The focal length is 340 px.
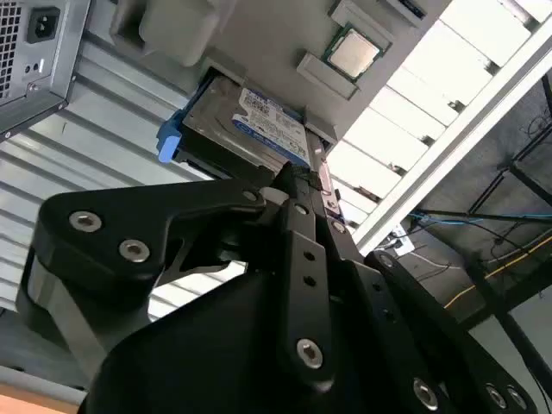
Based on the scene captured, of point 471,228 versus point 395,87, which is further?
point 471,228

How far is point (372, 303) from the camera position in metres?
0.085

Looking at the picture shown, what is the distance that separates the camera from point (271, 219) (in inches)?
4.48

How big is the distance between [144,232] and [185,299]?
0.421 metres

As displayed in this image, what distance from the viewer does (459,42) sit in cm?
29.0

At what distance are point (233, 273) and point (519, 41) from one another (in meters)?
0.379

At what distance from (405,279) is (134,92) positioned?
299mm

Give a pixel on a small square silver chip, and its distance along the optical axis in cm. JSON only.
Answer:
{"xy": [354, 53], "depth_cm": 27.9}

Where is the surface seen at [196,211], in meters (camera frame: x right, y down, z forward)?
(-0.021, 0.002, 0.094)

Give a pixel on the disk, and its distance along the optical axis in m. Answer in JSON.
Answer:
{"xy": [250, 130], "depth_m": 0.213}

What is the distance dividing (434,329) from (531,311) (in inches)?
63.29

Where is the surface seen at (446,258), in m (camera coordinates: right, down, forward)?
(0.749, 0.231, 1.482)

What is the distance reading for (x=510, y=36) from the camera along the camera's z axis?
0.286 meters

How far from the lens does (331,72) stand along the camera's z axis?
0.948ft

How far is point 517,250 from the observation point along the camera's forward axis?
1426 millimetres

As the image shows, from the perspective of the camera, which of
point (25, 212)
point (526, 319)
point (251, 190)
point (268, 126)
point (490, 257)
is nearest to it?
point (251, 190)

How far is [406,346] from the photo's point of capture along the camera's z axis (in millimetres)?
77

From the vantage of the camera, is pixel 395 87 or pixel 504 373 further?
pixel 395 87

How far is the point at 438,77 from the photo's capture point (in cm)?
30.6
